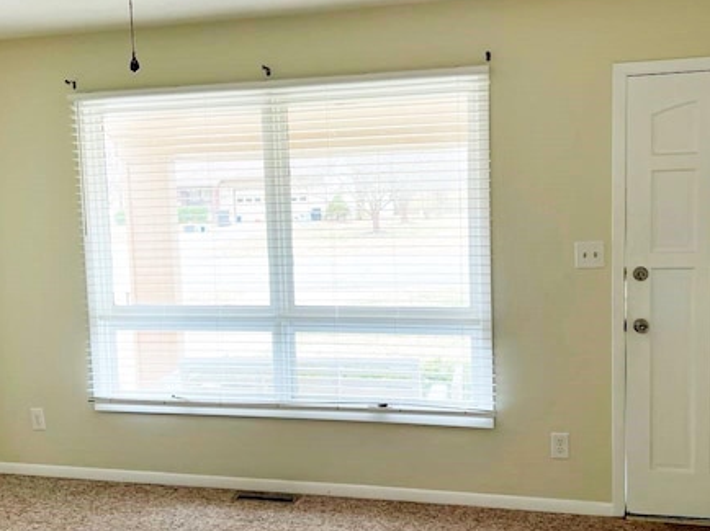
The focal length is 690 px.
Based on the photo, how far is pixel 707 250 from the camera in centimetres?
291

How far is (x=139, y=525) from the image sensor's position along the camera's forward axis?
10.2 feet

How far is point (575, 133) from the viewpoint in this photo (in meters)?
3.00

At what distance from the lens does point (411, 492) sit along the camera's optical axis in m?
3.32

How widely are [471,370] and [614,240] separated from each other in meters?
0.85

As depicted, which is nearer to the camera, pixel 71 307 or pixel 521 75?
pixel 521 75

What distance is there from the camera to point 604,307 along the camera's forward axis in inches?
120

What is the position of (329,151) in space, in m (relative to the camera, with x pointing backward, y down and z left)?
(-3.20, -0.53, 0.12)

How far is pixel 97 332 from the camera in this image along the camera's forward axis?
3.55 meters

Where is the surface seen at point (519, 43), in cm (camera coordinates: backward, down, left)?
(-300, -97, -71)

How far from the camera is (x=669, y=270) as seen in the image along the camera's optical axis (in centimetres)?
296

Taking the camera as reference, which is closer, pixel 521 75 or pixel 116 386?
pixel 521 75

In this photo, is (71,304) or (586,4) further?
(71,304)

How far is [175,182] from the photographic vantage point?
11.0 feet

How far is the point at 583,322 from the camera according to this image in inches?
121

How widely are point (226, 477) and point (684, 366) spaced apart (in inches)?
87.5

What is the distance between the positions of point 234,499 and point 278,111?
1.89 metres

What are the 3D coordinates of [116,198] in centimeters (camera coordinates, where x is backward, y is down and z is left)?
(-344, -34, 120)

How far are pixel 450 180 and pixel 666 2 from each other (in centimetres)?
113

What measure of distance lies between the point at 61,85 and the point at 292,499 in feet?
7.80

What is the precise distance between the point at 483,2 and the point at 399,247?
1139 mm
